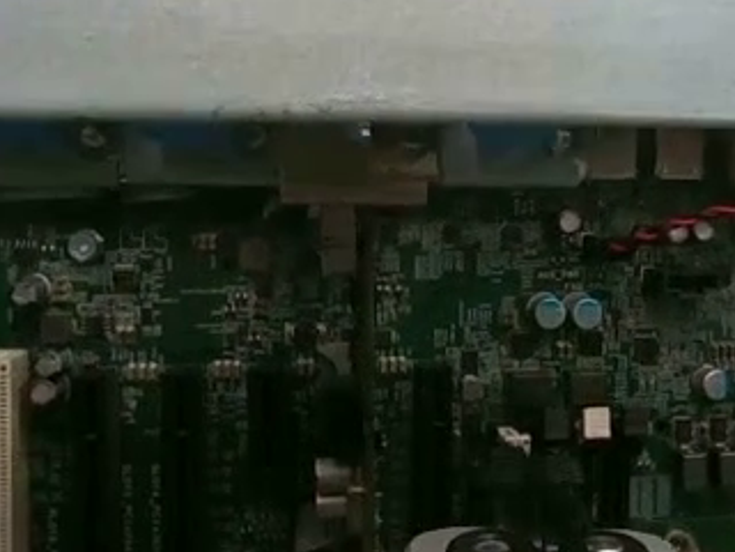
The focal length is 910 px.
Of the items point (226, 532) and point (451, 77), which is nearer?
point (451, 77)

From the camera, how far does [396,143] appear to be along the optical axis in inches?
4.74

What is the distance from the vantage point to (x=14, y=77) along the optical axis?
0.08 meters

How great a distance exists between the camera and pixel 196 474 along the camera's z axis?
232 millimetres

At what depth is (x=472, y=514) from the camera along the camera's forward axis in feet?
0.78

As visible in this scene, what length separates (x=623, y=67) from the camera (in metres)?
0.08

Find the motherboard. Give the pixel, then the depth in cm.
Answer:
[662,332], 23.7 cm

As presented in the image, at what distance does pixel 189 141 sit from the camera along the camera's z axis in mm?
118

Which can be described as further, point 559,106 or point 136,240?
point 136,240

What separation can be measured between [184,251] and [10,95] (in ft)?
0.50

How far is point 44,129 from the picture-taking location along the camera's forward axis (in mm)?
113

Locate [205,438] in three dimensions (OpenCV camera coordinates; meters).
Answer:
(-0.039, 0.039, 0.232)

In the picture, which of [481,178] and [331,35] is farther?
[481,178]

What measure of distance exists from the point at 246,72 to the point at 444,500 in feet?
0.57

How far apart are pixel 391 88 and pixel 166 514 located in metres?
0.18

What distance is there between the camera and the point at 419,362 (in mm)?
234

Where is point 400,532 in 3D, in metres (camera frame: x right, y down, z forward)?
(0.009, 0.064, 0.234)

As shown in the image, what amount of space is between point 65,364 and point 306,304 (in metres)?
0.06
